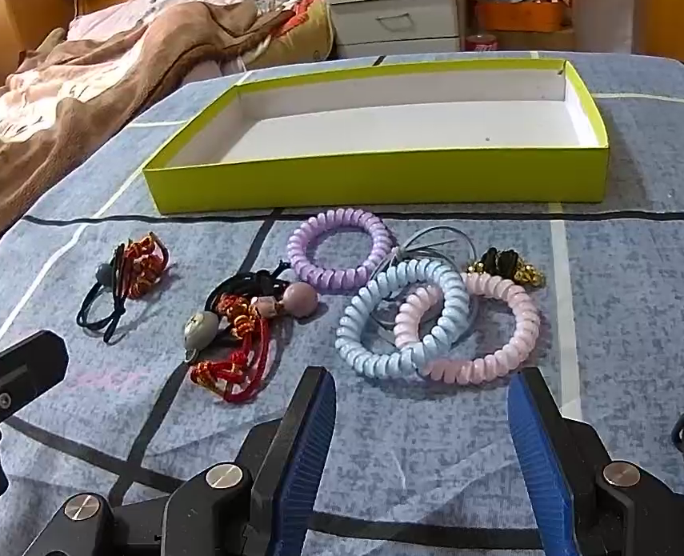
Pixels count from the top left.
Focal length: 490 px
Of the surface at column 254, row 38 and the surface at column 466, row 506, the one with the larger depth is the surface at column 254, row 38.
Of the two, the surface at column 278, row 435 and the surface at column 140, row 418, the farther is the surface at column 140, row 418.
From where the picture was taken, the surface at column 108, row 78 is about 105.9 cm away.
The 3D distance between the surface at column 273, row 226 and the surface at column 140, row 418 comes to 12.9 cm.
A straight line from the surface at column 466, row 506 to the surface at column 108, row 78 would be 124.8 cm long.
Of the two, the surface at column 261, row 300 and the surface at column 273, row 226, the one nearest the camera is the surface at column 261, row 300.
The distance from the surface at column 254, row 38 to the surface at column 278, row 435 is 123.8 cm.
